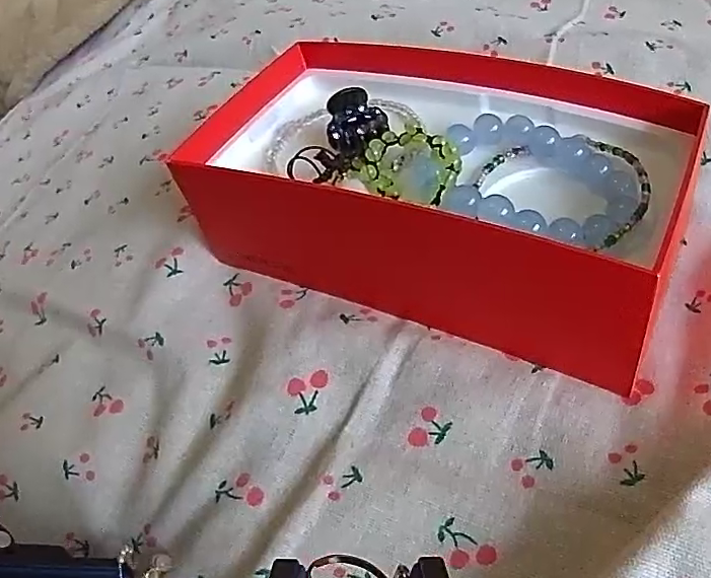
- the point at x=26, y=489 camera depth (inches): 8.3
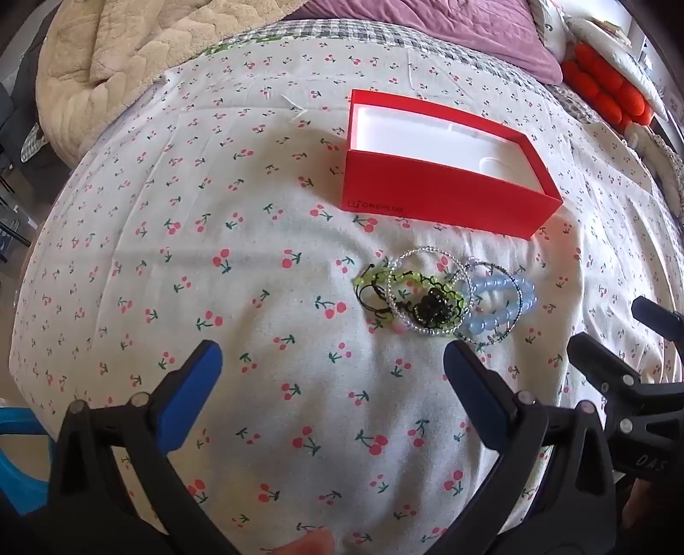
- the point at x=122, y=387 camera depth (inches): 5.0
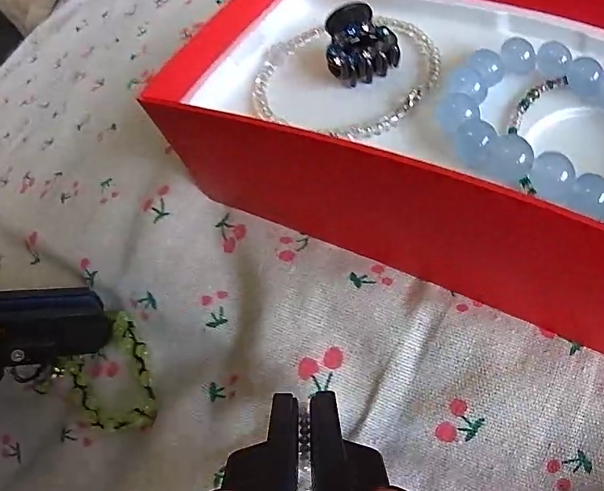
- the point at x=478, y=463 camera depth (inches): 4.5
